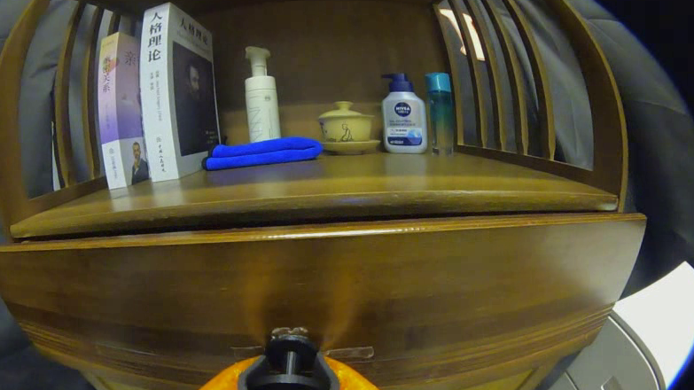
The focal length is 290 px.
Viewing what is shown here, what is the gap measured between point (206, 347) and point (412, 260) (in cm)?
13.3

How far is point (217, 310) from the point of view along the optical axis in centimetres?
13.1

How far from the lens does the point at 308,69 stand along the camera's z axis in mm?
455

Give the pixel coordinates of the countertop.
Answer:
(327, 191)

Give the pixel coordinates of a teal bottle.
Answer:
[440, 113]

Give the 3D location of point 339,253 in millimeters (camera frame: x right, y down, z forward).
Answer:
(-3, 31, 132)

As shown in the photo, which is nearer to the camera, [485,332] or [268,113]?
[485,332]

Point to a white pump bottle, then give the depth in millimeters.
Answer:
(261,97), 365 millimeters

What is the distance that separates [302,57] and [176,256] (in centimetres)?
45.2

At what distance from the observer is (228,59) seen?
1.424 ft

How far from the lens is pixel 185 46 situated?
28.3 centimetres

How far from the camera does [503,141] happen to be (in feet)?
1.124

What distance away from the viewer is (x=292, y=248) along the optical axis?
0.423 ft

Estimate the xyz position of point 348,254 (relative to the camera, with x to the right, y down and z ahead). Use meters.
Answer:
(0.001, 0.032, 0.133)

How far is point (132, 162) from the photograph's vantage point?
0.274 m

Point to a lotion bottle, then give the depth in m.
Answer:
[403, 114], 0.390 m

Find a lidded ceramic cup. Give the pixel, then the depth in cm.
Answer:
(347,127), 36.7 cm

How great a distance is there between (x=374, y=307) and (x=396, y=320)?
0.058 ft

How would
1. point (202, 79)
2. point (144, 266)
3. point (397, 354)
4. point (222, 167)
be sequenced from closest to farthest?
point (144, 266) < point (397, 354) < point (222, 167) < point (202, 79)

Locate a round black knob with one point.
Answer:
(289,381)

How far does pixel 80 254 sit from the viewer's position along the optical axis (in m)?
0.115

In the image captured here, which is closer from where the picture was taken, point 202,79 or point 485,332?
point 485,332

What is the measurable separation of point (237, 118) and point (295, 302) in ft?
1.367
